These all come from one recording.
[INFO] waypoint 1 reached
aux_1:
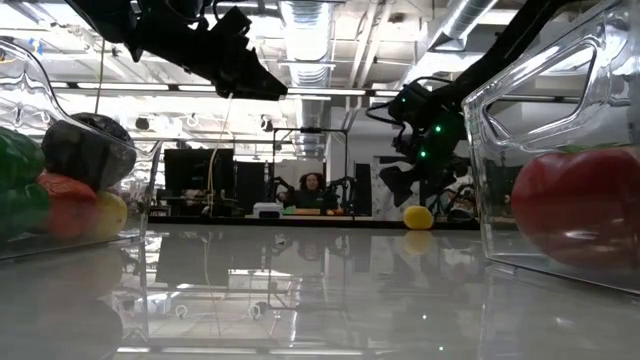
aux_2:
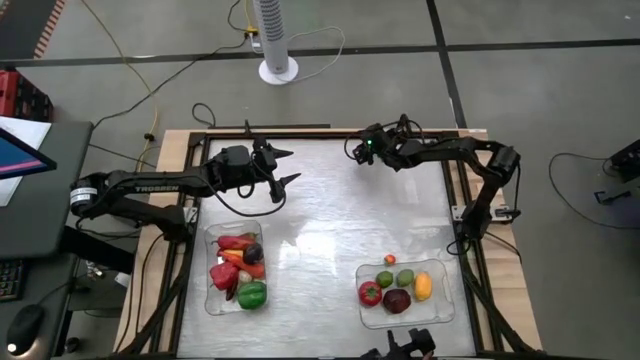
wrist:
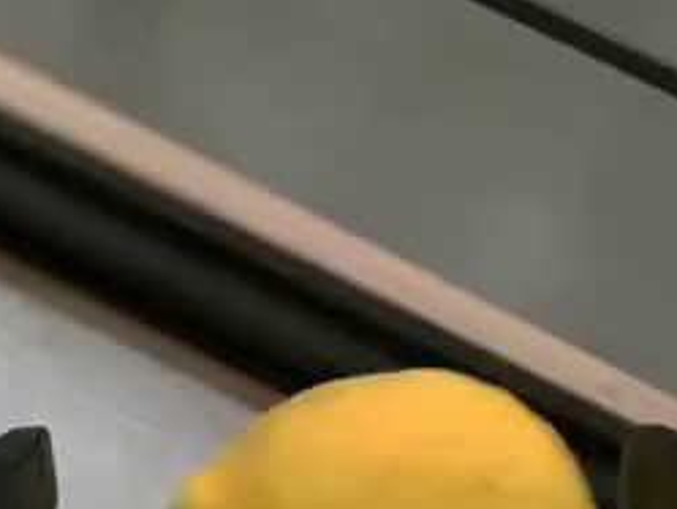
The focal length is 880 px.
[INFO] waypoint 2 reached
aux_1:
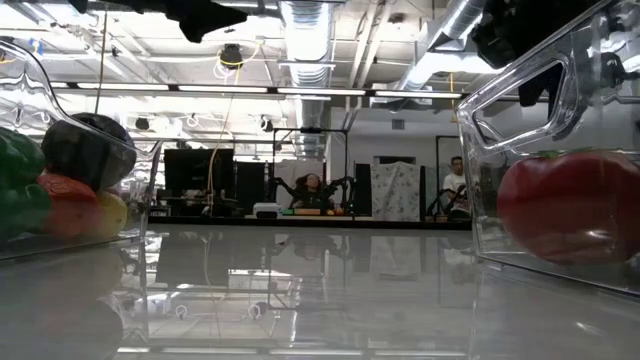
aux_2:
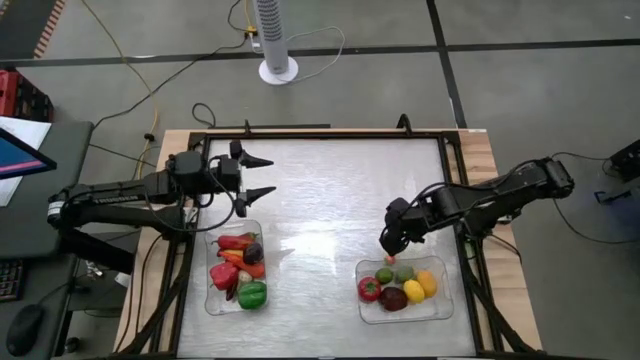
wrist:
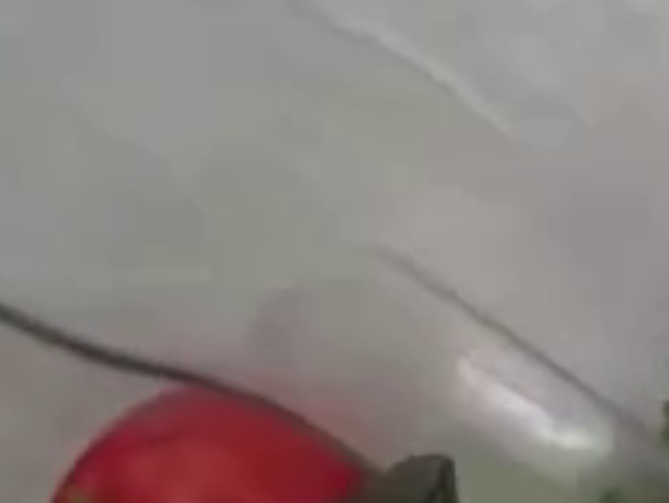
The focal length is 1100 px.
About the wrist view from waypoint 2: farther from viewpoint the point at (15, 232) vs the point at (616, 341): The point at (15, 232)
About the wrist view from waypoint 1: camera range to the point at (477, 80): 159 centimetres
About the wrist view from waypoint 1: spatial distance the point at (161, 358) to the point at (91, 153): 4 centimetres
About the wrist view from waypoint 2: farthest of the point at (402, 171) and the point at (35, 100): The point at (35, 100)
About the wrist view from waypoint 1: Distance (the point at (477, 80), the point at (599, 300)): 45 centimetres
